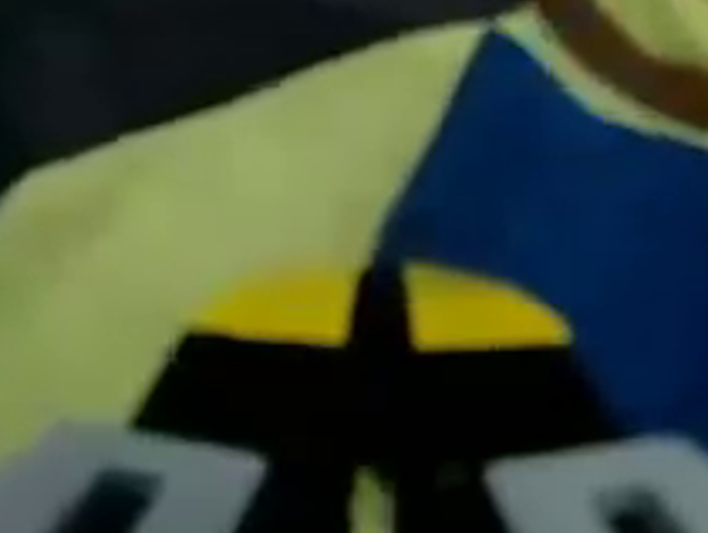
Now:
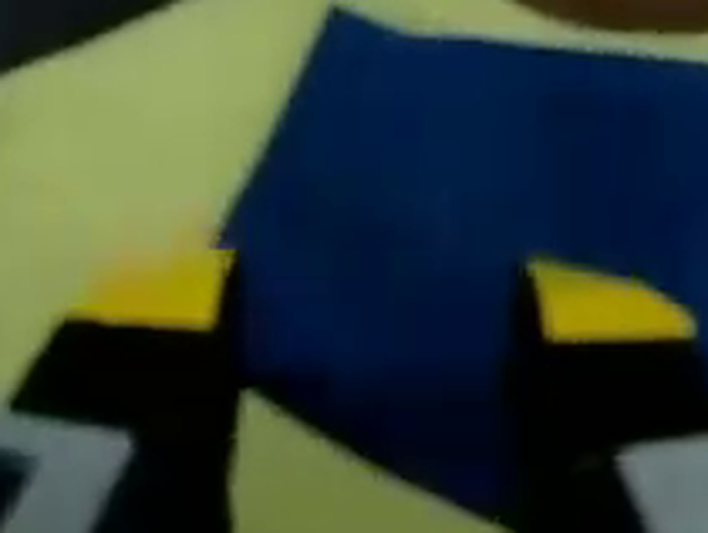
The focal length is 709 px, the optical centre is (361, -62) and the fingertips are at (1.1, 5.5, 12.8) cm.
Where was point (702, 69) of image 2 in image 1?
out of view
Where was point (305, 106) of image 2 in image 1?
[416, 196]
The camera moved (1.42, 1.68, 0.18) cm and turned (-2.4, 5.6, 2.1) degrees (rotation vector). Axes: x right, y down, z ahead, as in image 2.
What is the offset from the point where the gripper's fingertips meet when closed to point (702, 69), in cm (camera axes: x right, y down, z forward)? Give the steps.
In image 1: out of view, so can't triangulate
Estimated depth ≈ 16.4 cm
Right of the camera ≈ 8.7 cm
Down from the camera ≈ 3.3 cm
Offset = (right, down, depth) − fingertips = (8.7, 3.3, 16.4) − (1.1, 5.5, 12.8) = (7.6, -2.2, 3.6) cm
Between the fingers? no
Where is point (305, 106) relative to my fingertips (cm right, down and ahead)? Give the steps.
In image 1: (416, 196)
Lens distortion: too large to triangulate
Estimated depth ≈ 18.3 cm
Right of the camera = (x − centre x) × depth / focal length = (305 − 361) × 18.3 / 709 = -1.4 cm
Down from the camera = (y − centre y) × depth / focal length = (106 − (-62)) × 18.3 / 709 = 4.3 cm
Offset = (right, down, depth) − fingertips = (-1.4, 4.3, 18.3) − (1.1, 5.5, 12.8) = (-2.5, -1.2, 5.5) cm
Between the fingers? no
